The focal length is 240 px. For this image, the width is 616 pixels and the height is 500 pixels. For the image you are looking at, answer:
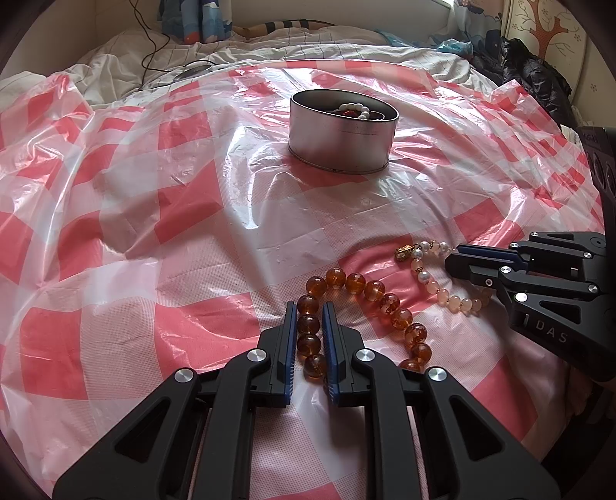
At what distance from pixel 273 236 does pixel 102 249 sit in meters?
0.140

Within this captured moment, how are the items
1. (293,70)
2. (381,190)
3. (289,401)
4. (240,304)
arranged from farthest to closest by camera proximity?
(293,70) > (381,190) > (240,304) > (289,401)

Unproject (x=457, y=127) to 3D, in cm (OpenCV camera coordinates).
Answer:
(21.1, -17.0, 24.7)

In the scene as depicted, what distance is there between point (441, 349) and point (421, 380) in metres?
0.050

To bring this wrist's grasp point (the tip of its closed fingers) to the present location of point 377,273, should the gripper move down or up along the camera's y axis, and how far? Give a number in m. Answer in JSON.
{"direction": "up", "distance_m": 0.021}

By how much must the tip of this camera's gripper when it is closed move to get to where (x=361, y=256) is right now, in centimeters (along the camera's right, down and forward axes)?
(3.3, -3.1, 0.9)

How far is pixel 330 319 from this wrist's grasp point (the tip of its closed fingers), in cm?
3.1

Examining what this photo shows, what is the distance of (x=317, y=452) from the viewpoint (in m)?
0.070

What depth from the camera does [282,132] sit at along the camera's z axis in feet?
0.693

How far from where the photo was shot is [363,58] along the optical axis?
1.632 feet

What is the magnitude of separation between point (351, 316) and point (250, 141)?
6.48 inches

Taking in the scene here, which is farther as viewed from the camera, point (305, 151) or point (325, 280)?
point (305, 151)

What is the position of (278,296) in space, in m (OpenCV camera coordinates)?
(-0.015, 0.024, 0.122)

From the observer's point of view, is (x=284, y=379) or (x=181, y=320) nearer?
(x=284, y=379)

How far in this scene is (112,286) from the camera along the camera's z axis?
0.354ft

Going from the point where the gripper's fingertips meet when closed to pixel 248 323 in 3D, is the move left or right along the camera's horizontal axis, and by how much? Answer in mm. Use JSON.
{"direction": "left", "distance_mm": 28}

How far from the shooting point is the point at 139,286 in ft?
0.362

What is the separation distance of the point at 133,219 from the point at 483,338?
252mm

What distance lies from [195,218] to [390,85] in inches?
17.38

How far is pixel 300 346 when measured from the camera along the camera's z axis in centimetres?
10.5

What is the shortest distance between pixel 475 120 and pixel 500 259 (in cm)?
32.2

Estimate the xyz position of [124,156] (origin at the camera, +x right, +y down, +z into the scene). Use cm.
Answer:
(-18.2, -9.4, 17.2)

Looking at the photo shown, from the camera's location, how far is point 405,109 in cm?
24.0

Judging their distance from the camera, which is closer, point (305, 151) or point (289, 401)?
point (289, 401)

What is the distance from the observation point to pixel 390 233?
148 millimetres

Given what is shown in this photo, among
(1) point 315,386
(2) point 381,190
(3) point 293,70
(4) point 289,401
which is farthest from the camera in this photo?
(3) point 293,70

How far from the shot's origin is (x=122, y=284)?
0.363 ft
